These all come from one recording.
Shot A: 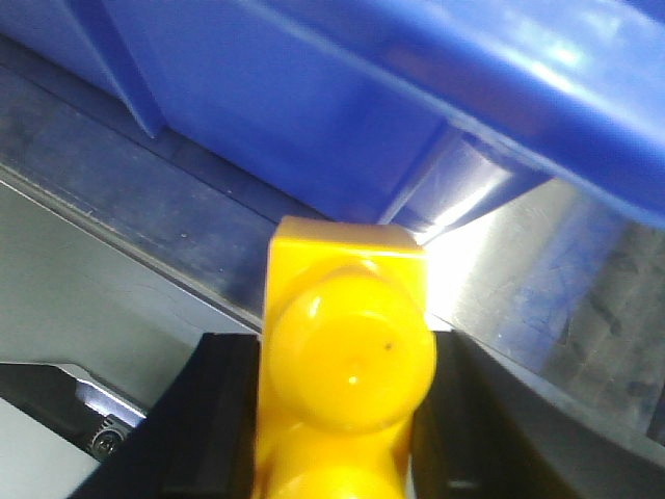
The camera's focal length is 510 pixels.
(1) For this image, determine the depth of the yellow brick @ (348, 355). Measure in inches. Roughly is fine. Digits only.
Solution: 3
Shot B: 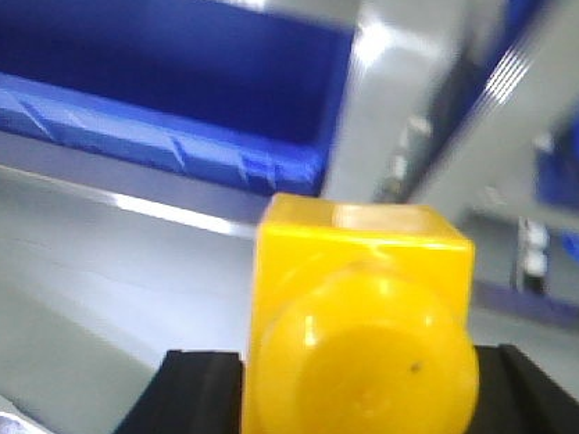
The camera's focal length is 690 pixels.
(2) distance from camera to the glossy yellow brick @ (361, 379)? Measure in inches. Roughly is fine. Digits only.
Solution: 3
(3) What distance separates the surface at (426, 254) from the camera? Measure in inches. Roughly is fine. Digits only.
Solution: 4
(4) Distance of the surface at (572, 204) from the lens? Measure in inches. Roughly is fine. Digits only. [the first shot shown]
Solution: 10
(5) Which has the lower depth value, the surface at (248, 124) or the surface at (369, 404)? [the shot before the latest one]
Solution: surface at (369, 404)
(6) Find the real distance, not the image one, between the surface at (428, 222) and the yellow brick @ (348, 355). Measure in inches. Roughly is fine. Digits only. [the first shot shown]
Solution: 4
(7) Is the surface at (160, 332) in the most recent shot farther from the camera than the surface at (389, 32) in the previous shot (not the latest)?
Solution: Yes.
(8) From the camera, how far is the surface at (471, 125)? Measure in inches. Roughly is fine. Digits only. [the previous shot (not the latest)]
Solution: 3
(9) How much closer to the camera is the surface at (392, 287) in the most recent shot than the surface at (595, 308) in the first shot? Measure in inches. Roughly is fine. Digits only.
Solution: 6
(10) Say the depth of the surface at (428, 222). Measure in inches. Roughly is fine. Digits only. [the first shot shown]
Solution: 6
